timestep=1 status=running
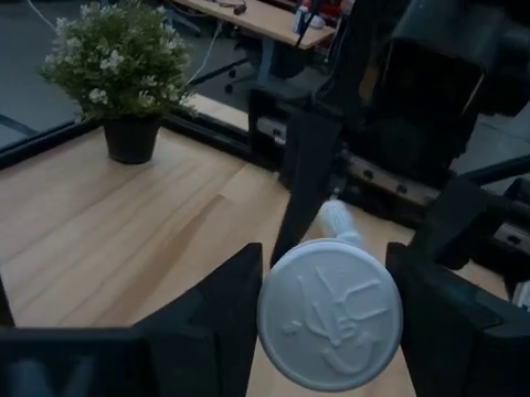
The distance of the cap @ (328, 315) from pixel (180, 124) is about 64.9cm.
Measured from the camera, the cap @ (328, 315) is 8.8cm away.
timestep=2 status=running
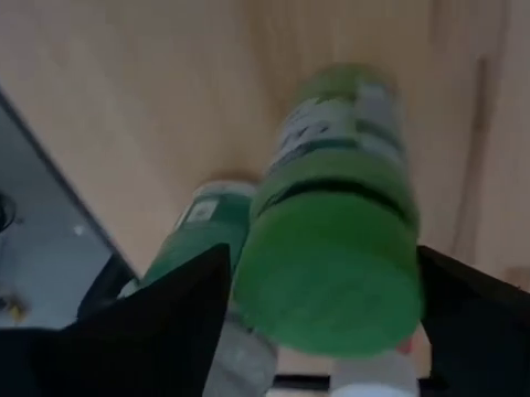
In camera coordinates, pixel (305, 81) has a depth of 14.3cm.
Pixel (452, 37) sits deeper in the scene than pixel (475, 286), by 8.8cm.
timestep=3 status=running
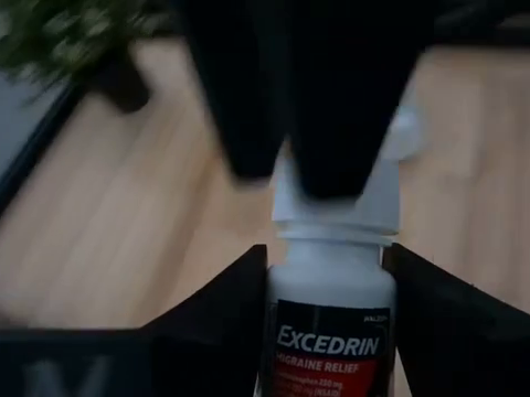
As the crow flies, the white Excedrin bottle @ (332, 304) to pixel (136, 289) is 33.6cm.
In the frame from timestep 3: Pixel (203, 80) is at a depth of 9.7cm.
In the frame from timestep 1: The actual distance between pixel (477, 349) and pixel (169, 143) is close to 64.2cm.
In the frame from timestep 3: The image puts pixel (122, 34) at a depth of 40.9cm.
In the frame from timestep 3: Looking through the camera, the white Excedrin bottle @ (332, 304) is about 7.8cm away.
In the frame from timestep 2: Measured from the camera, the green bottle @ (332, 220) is 7.6cm away.
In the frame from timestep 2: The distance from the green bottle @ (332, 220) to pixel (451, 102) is 14.3cm.
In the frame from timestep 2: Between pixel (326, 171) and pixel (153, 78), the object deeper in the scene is pixel (153, 78).
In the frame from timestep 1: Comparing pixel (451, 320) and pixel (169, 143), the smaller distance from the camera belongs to pixel (451, 320).
